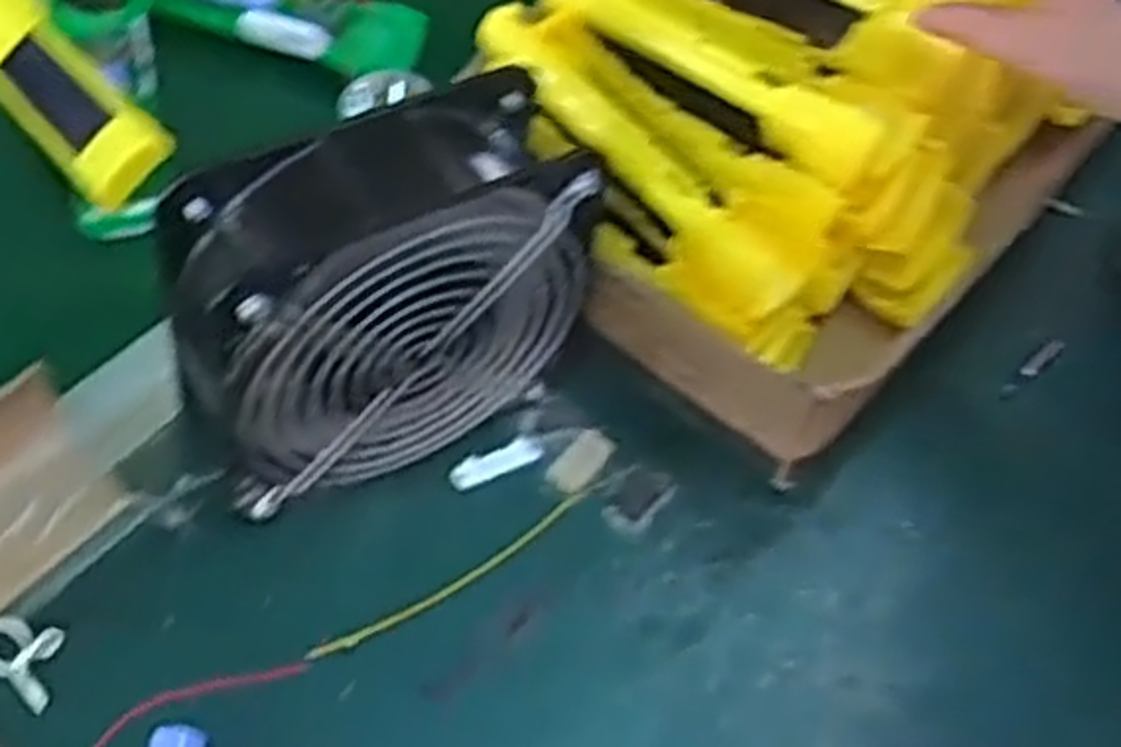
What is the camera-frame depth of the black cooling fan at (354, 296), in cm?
47.0
